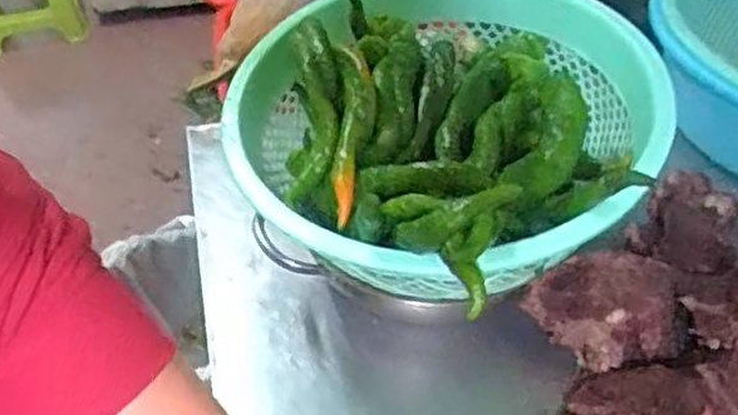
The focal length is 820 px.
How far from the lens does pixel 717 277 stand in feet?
2.08

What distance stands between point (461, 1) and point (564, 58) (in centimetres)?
10.1

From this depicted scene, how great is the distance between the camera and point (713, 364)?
577 millimetres

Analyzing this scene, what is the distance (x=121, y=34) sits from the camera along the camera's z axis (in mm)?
2467

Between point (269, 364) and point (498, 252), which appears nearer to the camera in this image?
point (498, 252)

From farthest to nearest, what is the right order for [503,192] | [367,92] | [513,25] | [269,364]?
[513,25] > [269,364] > [367,92] > [503,192]

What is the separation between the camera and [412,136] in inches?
24.26

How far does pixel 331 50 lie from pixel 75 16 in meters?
1.96

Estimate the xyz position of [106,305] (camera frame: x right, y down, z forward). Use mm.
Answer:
(-109, 41, 339)

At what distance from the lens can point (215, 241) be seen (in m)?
0.72

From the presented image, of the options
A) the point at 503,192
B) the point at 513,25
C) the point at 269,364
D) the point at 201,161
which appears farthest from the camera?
the point at 201,161

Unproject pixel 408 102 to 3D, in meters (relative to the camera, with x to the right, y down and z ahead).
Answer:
(0.030, -0.080, 0.619)

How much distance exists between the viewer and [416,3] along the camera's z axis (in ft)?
2.31

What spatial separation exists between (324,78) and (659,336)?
30.7 cm

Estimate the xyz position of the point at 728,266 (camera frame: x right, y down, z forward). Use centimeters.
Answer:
(28.6, 4.7, 64.4)

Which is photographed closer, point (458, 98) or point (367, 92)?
point (367, 92)

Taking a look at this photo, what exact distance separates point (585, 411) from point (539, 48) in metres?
0.31

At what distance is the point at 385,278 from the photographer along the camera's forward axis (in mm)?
558

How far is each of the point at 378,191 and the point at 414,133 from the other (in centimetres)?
9.3

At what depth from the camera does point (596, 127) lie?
0.68 metres

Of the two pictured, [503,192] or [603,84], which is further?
[603,84]

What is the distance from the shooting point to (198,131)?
0.81 metres

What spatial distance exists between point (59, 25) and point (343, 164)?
6.671ft
